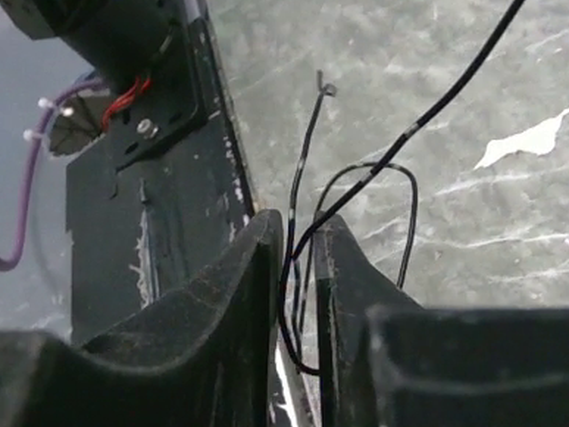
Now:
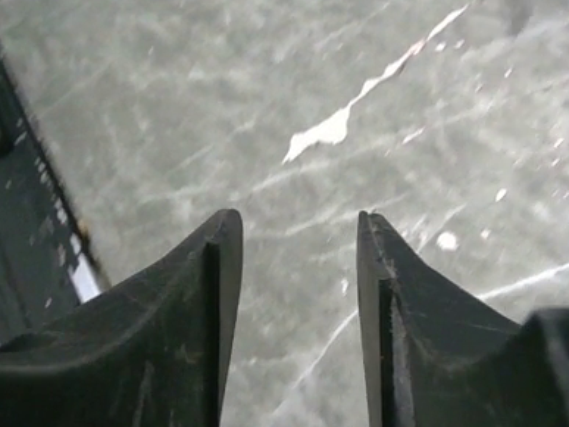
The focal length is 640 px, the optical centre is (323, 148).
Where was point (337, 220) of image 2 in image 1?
[530, 240]
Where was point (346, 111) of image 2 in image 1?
[557, 120]
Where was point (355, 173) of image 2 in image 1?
[559, 190]
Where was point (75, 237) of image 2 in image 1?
[247, 216]
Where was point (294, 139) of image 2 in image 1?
[492, 144]
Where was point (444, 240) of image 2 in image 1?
out of view
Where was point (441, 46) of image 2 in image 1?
out of view
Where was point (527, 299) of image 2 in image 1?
out of view
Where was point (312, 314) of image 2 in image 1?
hidden
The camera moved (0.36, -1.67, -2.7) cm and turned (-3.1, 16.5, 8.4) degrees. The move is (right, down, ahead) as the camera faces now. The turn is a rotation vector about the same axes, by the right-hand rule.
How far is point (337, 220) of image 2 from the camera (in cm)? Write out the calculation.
Match in image 1: (530, 240)
Lens distortion: small
Without the rotation = (530, 240) rotated by (3.1, -16.5, -8.4) degrees = (347, 185)
Parallax in y = 185 − 220 = -35 px
Pixels from centre = 185 − 148 = 37 px
Depth = (focal length × move down − pixels from centre × move ahead) / parallax = (640 × (-1.67) − 37 × (-2.7)) / (-35) = (-1068.8 − (-99.9)) / (-35) = -968.9 / (-35) = 27.7 cm
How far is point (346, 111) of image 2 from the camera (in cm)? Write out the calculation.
Match in image 1: (557, 120)
Lens distortion: small
Without the rotation = (557, 120) rotated by (3.1, -16.5, -8.4) degrees = (356, 69)
Parallax in y = 69 − 111 = -42 px
Pixels from centre = 69 − 148 = -79 px
Depth = (focal length × move down − pixels from centre × move ahead) / parallax = (640 × (-1.67) − (-79) × (-2.7)) / (-42) = (-1068.8 − 213.3) / (-42) = -1282.1 / (-42) = 30.5 cm
